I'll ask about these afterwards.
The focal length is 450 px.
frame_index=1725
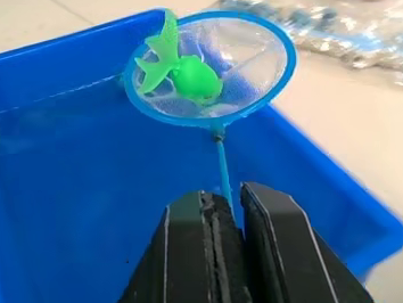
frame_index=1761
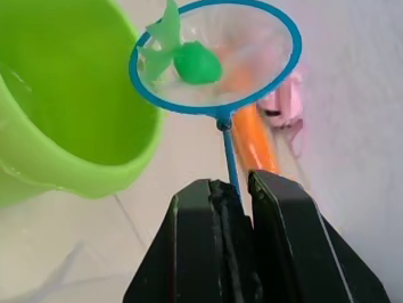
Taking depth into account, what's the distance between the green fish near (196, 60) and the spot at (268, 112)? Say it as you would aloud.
forty-seven centimetres

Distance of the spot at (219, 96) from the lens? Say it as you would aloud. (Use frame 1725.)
eighteen centimetres

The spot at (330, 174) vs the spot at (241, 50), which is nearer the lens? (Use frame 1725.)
the spot at (241, 50)

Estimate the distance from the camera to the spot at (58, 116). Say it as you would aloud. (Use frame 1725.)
thirty-nine centimetres

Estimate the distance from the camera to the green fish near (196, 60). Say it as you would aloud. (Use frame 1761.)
twenty centimetres

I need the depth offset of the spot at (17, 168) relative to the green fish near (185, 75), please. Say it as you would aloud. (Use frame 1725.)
sixteen centimetres

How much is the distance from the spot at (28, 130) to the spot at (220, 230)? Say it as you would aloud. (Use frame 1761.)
thirteen centimetres

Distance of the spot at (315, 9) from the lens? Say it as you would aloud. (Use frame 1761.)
sixty centimetres

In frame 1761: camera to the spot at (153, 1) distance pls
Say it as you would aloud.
fifty centimetres

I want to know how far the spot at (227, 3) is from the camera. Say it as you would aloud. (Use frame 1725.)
fifty-two centimetres

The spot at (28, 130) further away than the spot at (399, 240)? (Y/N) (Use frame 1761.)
N

